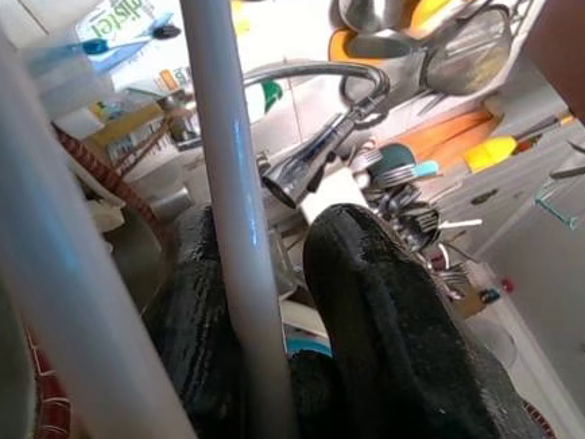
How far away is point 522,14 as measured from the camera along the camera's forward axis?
942mm

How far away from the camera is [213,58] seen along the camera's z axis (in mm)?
70

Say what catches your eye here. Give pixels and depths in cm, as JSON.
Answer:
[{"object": "thin white stick", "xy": [224, 173], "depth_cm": 7.0}]

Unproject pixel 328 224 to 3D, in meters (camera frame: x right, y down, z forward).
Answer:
(0.006, 0.001, 0.091)

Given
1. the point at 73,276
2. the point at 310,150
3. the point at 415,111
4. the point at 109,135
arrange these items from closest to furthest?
the point at 73,276
the point at 310,150
the point at 109,135
the point at 415,111

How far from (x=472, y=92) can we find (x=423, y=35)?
284 mm

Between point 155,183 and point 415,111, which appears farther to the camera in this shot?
point 415,111

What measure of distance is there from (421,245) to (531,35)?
19.48 inches

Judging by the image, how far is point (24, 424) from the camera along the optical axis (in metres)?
0.315

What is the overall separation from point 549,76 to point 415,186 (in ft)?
1.341

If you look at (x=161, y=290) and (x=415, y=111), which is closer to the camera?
(x=161, y=290)

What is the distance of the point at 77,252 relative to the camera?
0.061 metres

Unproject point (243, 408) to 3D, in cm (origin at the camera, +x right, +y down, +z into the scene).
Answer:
(-0.6, 2.2, 6.4)

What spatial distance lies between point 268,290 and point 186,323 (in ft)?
0.037

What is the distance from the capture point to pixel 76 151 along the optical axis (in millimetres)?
579

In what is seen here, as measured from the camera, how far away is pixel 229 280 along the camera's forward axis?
69mm

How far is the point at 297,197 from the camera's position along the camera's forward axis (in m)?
0.598

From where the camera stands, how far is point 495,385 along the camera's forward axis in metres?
0.062
